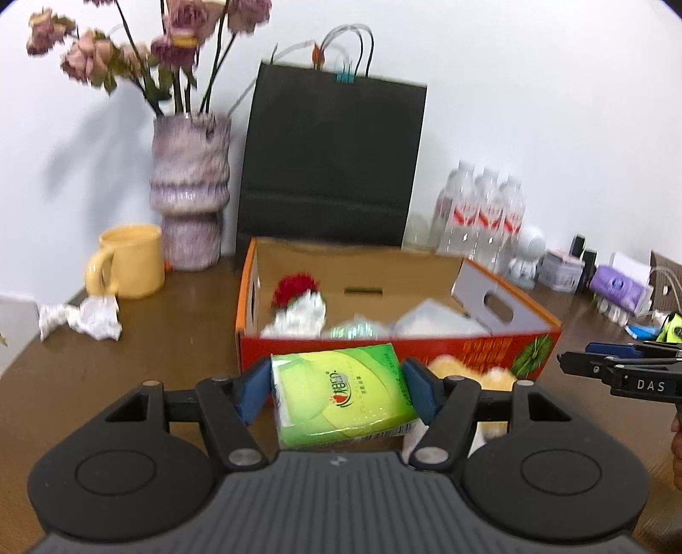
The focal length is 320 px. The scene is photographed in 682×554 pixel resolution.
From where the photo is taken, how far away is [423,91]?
394 millimetres

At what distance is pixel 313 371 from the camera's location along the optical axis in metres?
0.13

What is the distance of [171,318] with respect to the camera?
337mm

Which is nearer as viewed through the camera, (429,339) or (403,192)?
(429,339)

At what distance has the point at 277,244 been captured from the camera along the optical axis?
414 mm

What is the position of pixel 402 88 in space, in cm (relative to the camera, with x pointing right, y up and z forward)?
(9.1, 28.8, 39.5)

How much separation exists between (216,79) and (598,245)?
105.1 centimetres

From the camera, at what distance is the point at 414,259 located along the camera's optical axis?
18.15 inches

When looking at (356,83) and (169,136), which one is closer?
(169,136)

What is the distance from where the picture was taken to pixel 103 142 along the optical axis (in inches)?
17.29

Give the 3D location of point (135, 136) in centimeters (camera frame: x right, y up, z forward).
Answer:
(-37.8, 27.6, 45.2)

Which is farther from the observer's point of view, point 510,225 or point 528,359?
point 510,225

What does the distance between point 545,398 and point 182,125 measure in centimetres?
47.0

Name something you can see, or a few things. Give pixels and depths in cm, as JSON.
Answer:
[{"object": "vase", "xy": [189, 194], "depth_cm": 40.4}, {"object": "tissue pack", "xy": [342, 396], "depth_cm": 12.7}, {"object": "box", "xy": [426, 349], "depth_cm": 24.3}]

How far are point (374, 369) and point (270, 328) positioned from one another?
165mm

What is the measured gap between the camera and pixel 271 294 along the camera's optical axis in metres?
0.42

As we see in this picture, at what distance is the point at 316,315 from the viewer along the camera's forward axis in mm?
306

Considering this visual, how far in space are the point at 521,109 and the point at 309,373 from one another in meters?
0.71
